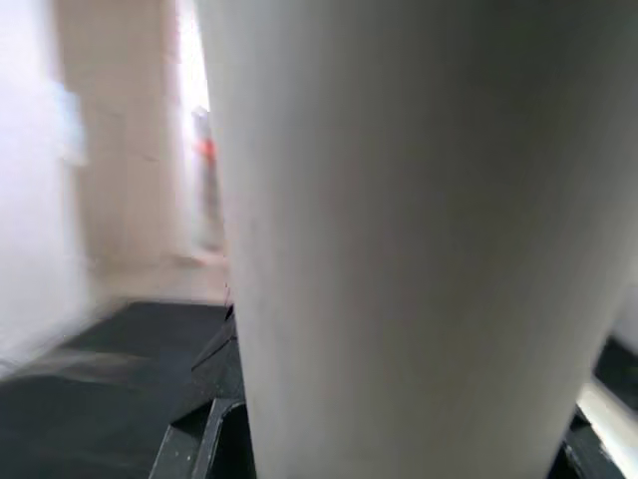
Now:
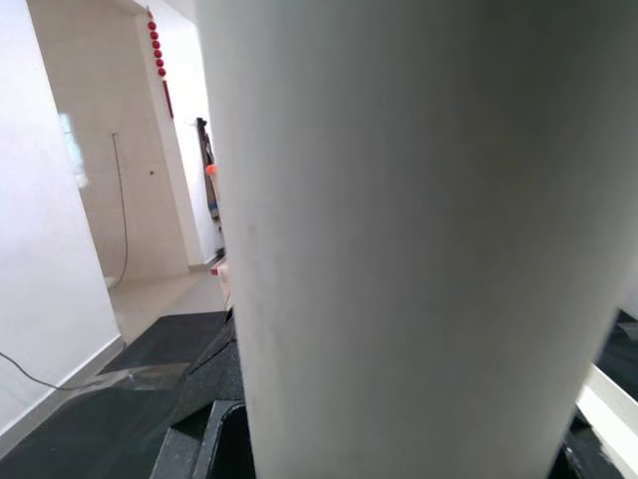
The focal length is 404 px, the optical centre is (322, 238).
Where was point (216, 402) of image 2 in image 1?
on the gripper
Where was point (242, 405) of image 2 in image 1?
on the gripper
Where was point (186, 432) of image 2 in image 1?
on the gripper
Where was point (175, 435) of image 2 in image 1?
on the gripper
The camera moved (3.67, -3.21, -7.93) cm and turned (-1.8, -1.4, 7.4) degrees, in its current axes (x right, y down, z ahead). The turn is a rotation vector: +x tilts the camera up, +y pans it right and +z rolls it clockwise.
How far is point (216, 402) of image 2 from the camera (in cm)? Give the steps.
Match in image 1: it moves with the camera, so can't triangulate
Estimated depth ≈ 6.6 cm
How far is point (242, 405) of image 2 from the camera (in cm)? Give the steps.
Match in image 1: it moves with the camera, so can't triangulate
Estimated depth ≈ 6.6 cm
